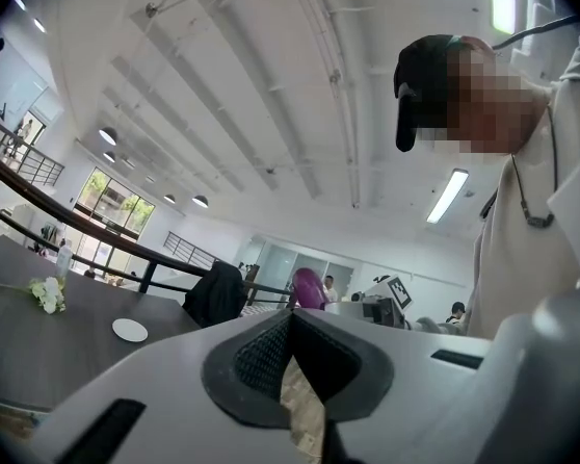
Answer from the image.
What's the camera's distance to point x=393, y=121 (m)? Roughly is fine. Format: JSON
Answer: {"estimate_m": 1.6}
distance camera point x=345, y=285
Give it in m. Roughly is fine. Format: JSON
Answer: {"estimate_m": 4.4}
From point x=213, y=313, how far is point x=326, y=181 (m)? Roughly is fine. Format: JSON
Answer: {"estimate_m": 3.4}
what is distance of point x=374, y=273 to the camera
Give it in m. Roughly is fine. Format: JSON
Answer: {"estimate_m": 3.0}
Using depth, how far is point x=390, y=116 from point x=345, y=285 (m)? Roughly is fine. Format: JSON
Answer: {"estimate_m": 4.3}
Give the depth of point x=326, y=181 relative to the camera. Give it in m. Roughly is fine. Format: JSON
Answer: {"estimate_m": 3.5}
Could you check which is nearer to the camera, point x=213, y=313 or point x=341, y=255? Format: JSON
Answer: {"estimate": "point x=213, y=313"}
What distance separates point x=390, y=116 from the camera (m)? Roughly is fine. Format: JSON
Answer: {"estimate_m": 1.5}
